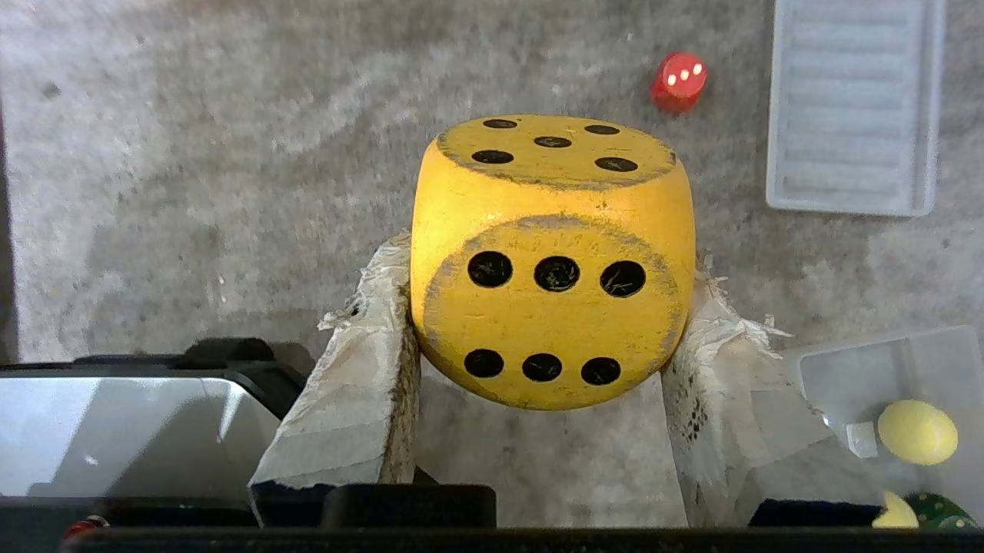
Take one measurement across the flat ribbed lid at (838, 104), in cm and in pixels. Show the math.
Physical size ≈ 19.0 cm
Opposite edges: (770, 101), (939, 109)
Size in pixels = √((939 - 770)² + (109 - 101)²) = 169 px
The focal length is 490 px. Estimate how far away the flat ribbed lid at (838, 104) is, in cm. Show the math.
Depth = focal length × physical size / size in pixels = 490 × 19.0 / 169 = 55.1 cm
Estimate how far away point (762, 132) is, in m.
0.575
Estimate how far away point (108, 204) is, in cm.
62.9
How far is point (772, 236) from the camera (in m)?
0.574
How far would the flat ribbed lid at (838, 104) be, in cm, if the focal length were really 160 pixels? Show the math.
Depth = focal length × physical size / size in pixels = 160 × 19.0 / 169 = 18.0 cm
